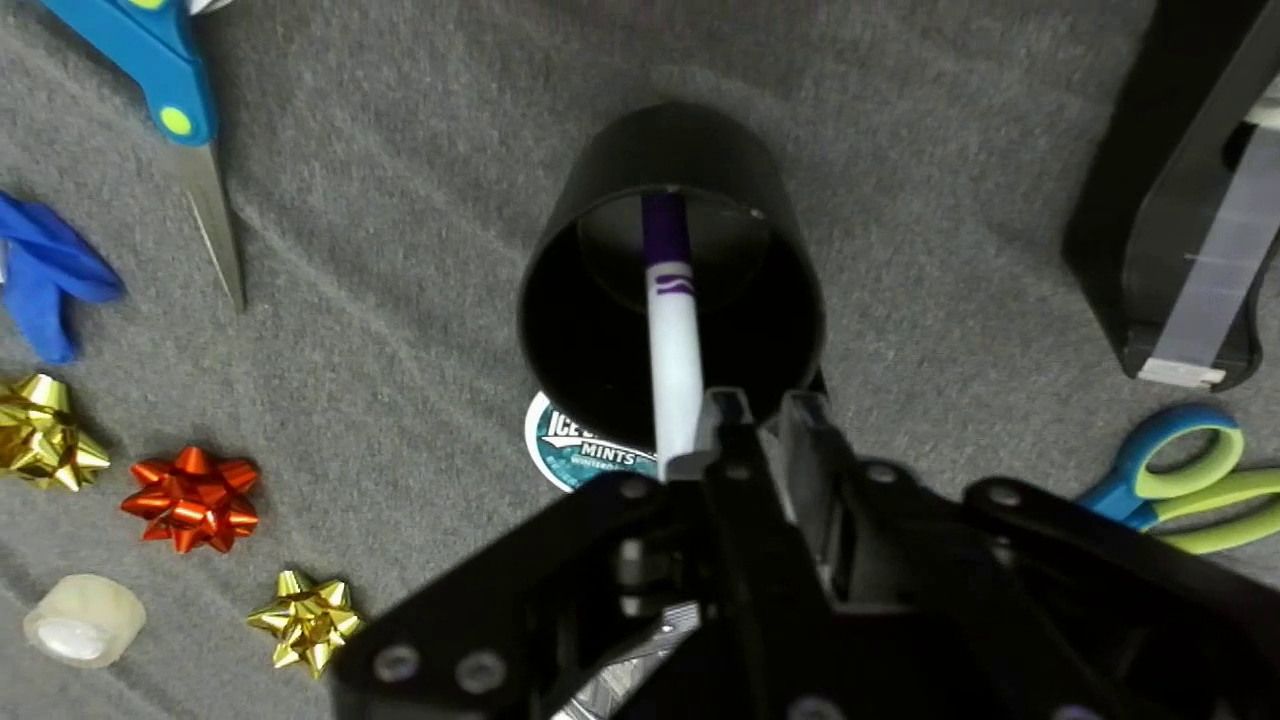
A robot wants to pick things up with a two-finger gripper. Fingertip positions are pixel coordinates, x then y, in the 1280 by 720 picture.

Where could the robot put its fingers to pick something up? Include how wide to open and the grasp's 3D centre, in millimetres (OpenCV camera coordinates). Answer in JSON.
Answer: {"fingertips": [[129, 436], [278, 528]], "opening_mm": 84, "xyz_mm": [-222, 62, 376]}

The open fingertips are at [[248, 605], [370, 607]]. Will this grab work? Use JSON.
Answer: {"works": true}

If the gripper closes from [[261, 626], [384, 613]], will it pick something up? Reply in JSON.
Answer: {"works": true}

